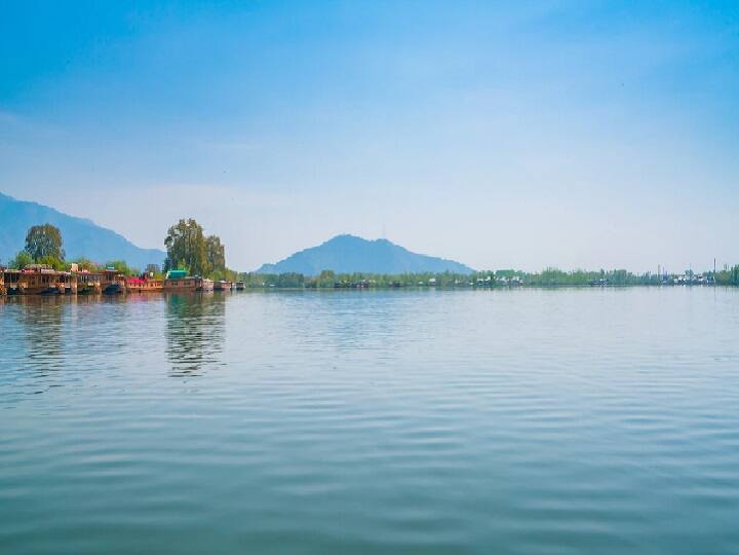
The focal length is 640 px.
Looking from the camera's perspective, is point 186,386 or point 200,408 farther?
point 186,386

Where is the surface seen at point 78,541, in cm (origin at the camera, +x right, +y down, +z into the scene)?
(-434, 393, 955)

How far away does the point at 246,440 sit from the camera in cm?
1574

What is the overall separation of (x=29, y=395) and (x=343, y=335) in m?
27.0

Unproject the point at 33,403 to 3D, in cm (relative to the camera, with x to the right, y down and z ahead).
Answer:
(-1067, 399, 2034)

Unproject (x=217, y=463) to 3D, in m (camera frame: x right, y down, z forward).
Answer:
(-3.27, 3.97, 13.74)

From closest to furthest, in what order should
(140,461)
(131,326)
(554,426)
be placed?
(140,461) → (554,426) → (131,326)

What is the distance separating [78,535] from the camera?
9.75 m

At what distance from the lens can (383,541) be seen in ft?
30.9

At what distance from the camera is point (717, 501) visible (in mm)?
11180

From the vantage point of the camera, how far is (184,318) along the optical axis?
69.4m

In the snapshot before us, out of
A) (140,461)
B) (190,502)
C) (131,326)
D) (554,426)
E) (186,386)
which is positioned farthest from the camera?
(131,326)

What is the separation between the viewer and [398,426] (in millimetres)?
17281

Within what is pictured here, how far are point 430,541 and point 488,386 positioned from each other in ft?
48.6

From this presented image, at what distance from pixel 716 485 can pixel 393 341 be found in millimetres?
29901

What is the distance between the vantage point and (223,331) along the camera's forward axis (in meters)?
51.6

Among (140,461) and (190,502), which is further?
(140,461)

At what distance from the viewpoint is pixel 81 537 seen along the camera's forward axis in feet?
31.8

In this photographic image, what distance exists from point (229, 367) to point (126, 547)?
2044 cm

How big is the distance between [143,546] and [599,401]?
628 inches

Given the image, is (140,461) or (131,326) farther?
(131,326)

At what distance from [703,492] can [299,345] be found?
98.0ft

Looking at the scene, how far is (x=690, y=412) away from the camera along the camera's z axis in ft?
63.2
